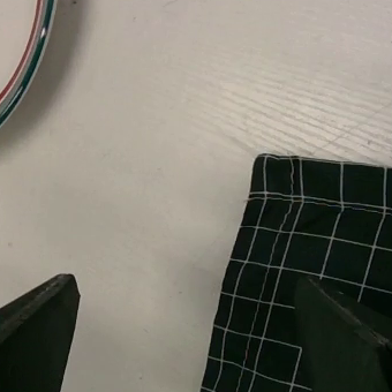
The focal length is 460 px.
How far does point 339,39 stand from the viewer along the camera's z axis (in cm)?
19.6

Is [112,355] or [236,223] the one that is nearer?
[236,223]

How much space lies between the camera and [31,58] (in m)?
0.236

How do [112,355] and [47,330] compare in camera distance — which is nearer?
[47,330]

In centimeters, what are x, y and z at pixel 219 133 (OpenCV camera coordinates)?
(1.1, -3.0, 21.8)

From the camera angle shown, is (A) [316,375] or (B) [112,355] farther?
(B) [112,355]

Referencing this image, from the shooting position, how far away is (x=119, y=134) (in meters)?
0.240

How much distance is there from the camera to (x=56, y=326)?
4.86 inches

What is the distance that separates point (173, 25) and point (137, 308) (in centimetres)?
14.5

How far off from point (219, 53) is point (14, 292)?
183 millimetres

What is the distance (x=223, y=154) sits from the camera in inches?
8.54

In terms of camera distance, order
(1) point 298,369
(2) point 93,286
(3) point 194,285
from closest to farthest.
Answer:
(1) point 298,369, (3) point 194,285, (2) point 93,286

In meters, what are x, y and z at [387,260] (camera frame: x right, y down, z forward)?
(0.077, 0.026, 0.183)

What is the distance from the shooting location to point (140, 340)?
236mm

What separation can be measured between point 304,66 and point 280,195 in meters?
0.057

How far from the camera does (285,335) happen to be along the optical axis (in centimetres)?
20.0

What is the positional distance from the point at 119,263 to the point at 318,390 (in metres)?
0.141

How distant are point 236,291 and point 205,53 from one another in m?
0.113

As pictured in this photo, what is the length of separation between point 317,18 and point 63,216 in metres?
0.164

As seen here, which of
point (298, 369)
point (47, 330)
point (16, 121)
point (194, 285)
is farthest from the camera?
point (16, 121)

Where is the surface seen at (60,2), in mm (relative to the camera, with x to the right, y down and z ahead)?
(-75, -107, 255)

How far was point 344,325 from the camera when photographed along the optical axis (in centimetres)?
9.9

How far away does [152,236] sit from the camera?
0.762ft
